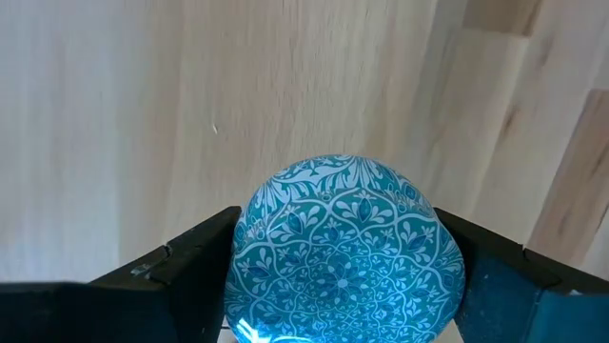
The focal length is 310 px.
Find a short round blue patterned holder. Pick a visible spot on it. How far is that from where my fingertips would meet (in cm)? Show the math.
Where the fingertips would meet: pixel (334, 229), depth ≈ 11.0 cm
Short round blue patterned holder: pixel (343, 250), depth ≈ 7.5 cm
Ahead = object depth - fingertip depth = 7.5 - 11.0 = -3.5 cm
Right of the fingertips ≈ -0.1 cm
Down from the fingertips ≈ -0.1 cm
Distance = sqrt(ahead^2 + right^2 + down^2) = sqrt((-3.5)^2 + (-0.1)^2 + (-0.1)^2) = 3.5 cm
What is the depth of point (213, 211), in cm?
16.7
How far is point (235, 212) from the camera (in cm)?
10.1
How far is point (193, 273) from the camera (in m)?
0.070
